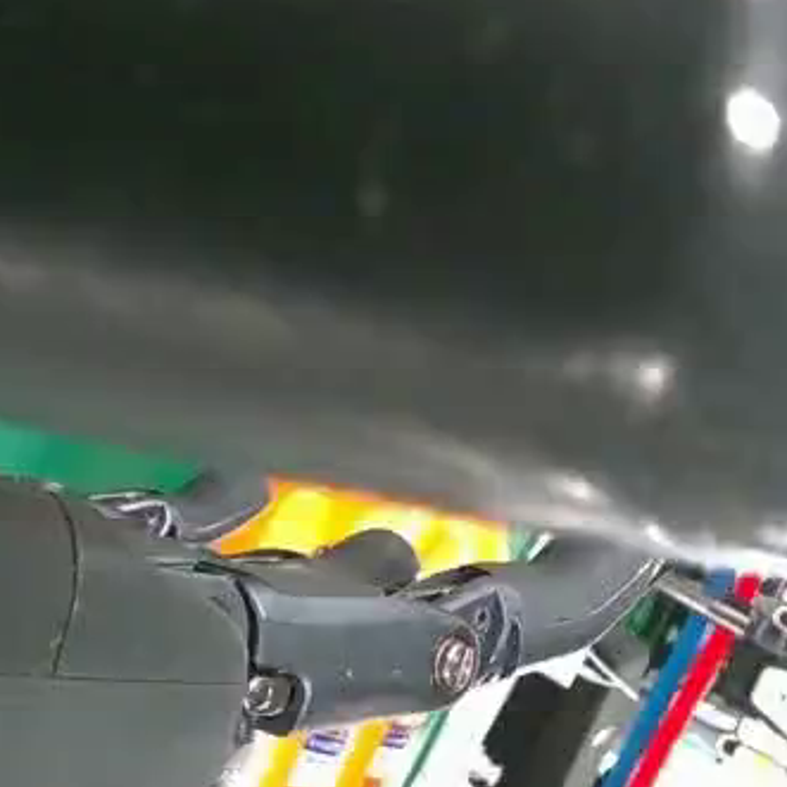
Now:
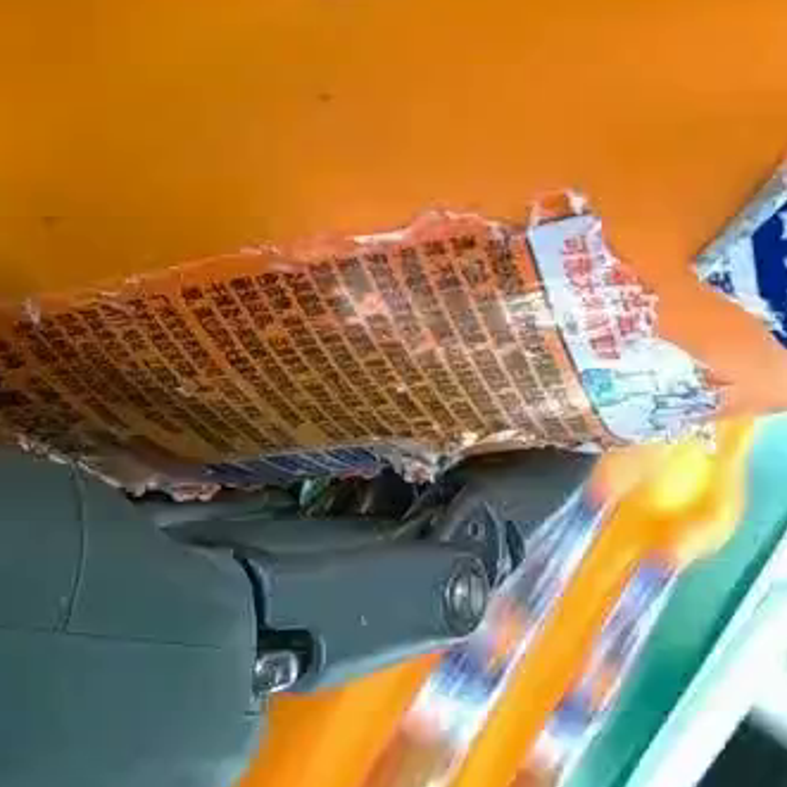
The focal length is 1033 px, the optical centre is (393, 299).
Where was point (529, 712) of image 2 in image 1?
[365, 739]
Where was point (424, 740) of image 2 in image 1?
out of view
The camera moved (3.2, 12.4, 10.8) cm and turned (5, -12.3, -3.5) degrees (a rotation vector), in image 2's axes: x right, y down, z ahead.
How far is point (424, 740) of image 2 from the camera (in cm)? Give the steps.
Same point in image 1: out of view, so can't triangulate
Depth ~ 35.6 cm
